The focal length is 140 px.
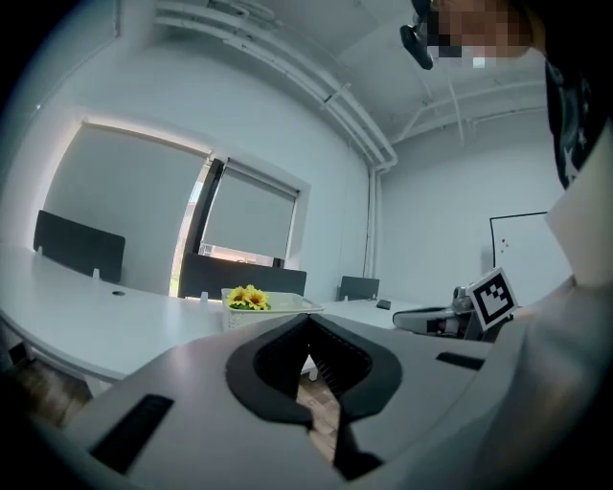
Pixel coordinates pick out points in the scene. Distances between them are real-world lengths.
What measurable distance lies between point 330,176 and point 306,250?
2.842 feet

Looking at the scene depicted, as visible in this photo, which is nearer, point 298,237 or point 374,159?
point 298,237

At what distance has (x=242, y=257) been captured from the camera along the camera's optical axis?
3.667 feet

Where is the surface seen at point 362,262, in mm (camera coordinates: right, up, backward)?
(725, -234, -1774)

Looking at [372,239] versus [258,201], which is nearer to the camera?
[258,201]

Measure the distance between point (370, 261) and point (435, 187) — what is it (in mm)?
1377

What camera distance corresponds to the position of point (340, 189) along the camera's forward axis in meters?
1.549

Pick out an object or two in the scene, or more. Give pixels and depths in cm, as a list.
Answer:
- flowers [248,299]: 45.9 cm

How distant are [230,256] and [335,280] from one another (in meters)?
1.000

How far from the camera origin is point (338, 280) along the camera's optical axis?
4.752 feet

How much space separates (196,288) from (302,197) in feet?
3.618

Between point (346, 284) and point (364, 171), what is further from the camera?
point (364, 171)

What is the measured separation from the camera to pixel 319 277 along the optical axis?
127.4cm

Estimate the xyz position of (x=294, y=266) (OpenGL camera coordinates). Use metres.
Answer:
(-0.094, -0.182, -1.176)

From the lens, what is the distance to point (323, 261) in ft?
4.304

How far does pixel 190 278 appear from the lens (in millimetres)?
625

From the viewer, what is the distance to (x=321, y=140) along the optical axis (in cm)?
140.4

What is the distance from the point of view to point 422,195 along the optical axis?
1.608 meters
